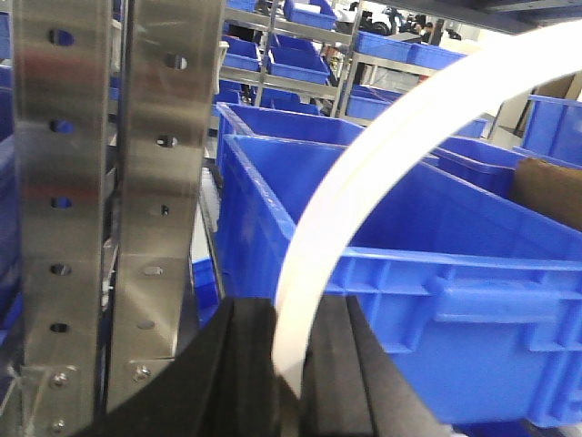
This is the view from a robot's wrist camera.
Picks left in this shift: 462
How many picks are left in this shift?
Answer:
There are 462 picks left in this shift.
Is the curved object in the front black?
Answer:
No, it's white.
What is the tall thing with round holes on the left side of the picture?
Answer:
A metal post
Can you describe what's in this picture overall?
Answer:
A curved white object crosses the front of the view, with dark gripper fingers at the bottom. Behind it are a large open blue plastic bin and metal posts with round holes. More blue bins sit on racks in the background.
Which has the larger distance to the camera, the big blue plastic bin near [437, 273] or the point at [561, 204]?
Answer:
the point at [561, 204]
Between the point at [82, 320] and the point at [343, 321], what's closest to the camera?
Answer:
the point at [343, 321]
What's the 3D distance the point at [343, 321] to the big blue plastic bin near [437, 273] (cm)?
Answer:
25.5 centimeters
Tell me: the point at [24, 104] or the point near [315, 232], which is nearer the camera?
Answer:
the point near [315, 232]
